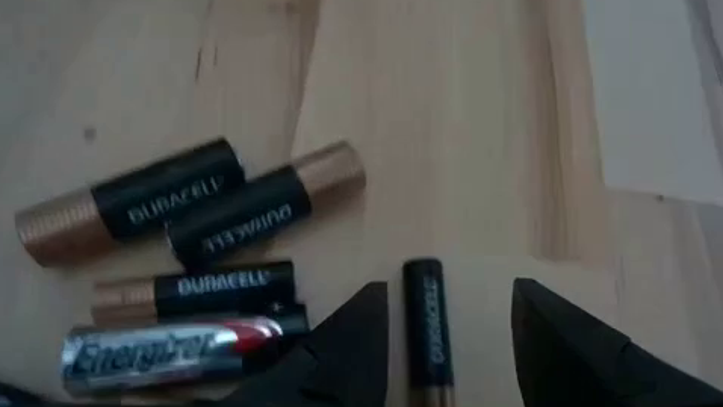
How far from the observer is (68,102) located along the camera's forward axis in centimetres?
13.8

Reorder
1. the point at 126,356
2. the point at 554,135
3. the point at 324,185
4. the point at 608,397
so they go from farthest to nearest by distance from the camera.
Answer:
the point at 554,135 > the point at 324,185 > the point at 126,356 > the point at 608,397

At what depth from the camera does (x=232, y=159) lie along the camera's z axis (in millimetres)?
122

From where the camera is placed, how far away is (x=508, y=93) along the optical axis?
0.155 meters

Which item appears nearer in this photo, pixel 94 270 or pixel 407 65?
pixel 94 270

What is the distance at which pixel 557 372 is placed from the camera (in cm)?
7.4

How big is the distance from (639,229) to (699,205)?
2.5 cm

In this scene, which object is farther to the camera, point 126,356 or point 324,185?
point 324,185

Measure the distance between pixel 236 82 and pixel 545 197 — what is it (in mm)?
95

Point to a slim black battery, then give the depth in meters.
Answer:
[425,347], 0.109 meters

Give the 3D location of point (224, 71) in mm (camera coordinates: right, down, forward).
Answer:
(-40, -38, 148)

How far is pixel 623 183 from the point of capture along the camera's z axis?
145 mm

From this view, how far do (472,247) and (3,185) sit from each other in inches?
4.66

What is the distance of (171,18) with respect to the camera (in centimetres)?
15.4

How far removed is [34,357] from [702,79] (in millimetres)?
214

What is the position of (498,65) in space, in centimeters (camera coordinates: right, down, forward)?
(4.5, -4.5, 16.0)

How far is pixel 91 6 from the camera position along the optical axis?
0.153 meters

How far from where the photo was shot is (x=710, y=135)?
0.514 feet
